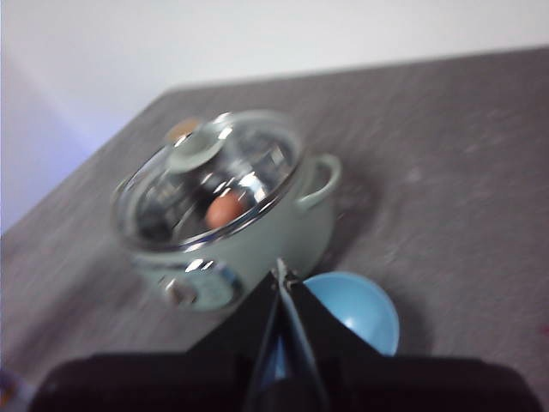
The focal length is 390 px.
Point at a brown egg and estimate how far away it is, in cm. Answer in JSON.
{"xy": [227, 209], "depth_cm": 47.4}
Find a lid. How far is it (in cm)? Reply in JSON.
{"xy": [210, 176], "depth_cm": 53.2}
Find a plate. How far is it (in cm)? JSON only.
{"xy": [356, 310], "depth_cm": 38.6}
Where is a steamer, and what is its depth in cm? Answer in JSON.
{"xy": [258, 233], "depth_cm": 36.9}
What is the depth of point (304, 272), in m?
0.424
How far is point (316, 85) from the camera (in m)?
0.810
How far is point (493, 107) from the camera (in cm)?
56.6
